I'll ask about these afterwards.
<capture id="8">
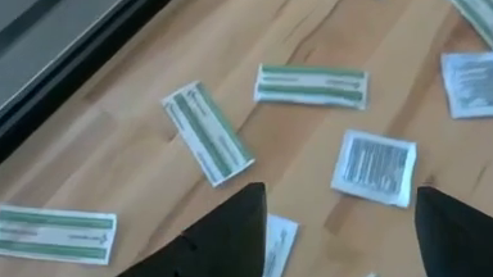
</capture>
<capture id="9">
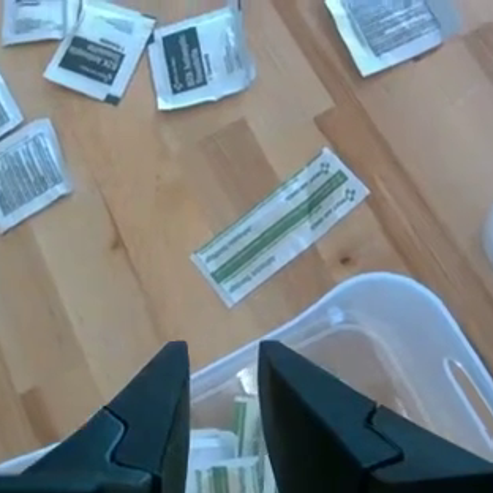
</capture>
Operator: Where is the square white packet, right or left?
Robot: Left.
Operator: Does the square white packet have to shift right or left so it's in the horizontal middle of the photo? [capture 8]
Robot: Left.
